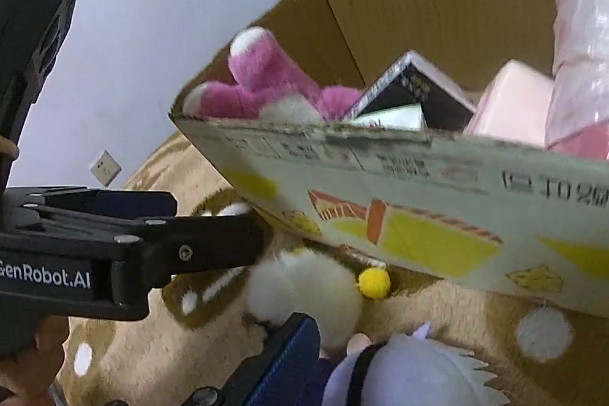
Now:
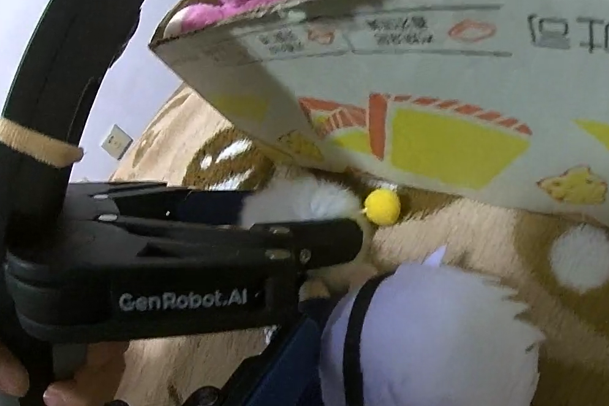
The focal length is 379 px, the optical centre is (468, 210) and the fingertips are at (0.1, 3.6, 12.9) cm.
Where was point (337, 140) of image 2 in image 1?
[337, 224]
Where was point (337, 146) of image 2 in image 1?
[336, 229]
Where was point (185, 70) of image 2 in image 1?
[203, 144]
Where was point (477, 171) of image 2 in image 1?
[456, 263]
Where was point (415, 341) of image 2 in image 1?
[404, 398]
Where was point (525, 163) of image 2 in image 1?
[496, 261]
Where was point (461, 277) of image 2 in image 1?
[442, 350]
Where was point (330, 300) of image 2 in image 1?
[331, 361]
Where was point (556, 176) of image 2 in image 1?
[521, 271]
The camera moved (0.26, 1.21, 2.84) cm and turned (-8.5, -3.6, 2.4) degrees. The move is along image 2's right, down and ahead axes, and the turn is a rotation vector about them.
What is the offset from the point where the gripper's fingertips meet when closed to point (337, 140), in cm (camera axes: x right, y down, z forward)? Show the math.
Match in image 1: (337, 224)
Lens distortion: too large to triangulate
Estimated depth ≈ 14.8 cm
Right of the camera ≈ -5.4 cm
Down from the camera ≈ -2.9 cm
From the fingertips = (right, down, depth) - fingertips = (-5.4, -2.9, 14.8) - (0.1, 3.6, 12.9) = (-5.5, -6.5, 1.9) cm
Between the fingers? no
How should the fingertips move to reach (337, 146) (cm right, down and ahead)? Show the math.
Match in image 1: (336, 229)
Lens distortion: too large to triangulate
Estimated depth ≈ 15.5 cm
Right of the camera ≈ -5.6 cm
Down from the camera ≈ -2.8 cm
From the fingertips = (right, down, depth) - fingertips = (-5.6, -2.8, 15.5) - (0.1, 3.6, 12.9) = (-5.7, -6.4, 2.6) cm
Between the fingers? no
